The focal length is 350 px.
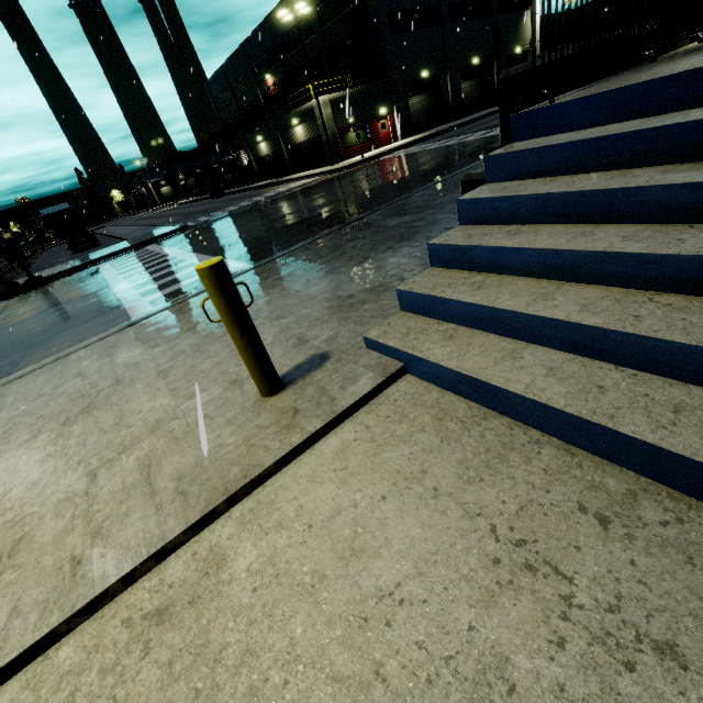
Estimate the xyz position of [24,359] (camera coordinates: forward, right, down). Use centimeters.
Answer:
(704, -655, 17)

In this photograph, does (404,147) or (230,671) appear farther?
(404,147)

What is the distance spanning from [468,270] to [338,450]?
1972mm

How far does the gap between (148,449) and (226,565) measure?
1395mm

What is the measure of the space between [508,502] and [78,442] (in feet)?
12.0

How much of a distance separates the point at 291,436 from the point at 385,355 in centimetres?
108

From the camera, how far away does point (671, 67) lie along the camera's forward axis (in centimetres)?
312

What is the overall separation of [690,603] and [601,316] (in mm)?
1412

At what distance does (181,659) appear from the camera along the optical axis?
5.30 feet

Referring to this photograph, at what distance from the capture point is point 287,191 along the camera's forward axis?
2356 centimetres

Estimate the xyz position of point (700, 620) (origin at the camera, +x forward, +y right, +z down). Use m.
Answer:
(1.26, 1.25, 0.97)

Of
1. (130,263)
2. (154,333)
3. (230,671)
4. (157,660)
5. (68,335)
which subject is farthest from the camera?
(130,263)

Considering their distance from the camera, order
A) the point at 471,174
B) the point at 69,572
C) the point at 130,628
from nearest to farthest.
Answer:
1. the point at 130,628
2. the point at 69,572
3. the point at 471,174

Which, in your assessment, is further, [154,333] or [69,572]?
[154,333]

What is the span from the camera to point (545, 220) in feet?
9.62

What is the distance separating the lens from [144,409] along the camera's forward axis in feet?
11.4

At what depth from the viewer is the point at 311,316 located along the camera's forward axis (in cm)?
424

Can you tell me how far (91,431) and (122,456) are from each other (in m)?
0.79

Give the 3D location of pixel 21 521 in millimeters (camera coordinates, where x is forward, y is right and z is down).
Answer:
(2568, -2412, 1240)

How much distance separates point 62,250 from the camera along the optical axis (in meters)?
43.2

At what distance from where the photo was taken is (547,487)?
1821mm

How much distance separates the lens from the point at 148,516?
2266mm

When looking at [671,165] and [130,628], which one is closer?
[130,628]
